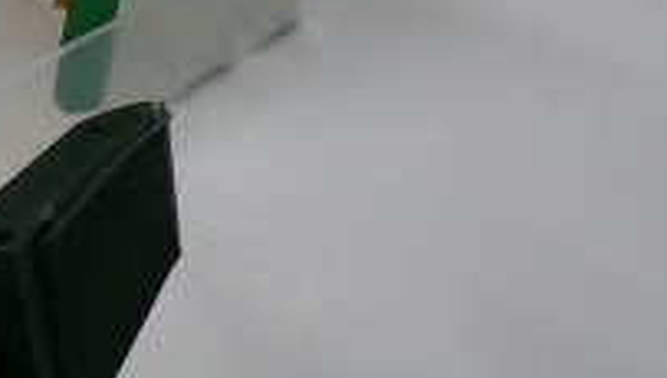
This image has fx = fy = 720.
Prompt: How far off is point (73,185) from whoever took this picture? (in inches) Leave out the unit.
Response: 3.1

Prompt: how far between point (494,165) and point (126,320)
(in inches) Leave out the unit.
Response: 8.1

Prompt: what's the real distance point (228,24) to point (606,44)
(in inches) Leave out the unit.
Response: 7.1

